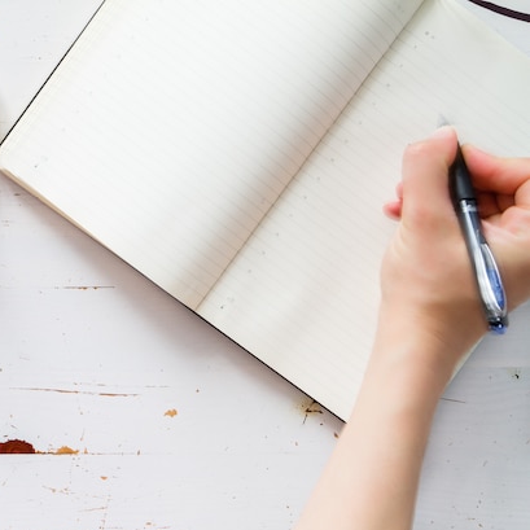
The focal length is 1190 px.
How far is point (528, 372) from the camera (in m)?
0.676
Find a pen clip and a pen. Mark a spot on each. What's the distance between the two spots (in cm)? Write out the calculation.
Pen clip: pixel (491, 289), depth ≈ 58.3 cm
Pen: pixel (477, 245), depth ≈ 59.2 cm
Offset across the image ≈ 2.2 cm
Depth offset = 59.2 - 58.3 = 0.9 cm
Distance = sqrt(offset across the image^2 + depth offset^2) = sqrt(2.2^2 + 0.9^2) = 2.4 cm
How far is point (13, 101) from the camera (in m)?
0.676
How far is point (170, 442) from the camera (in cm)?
68.4
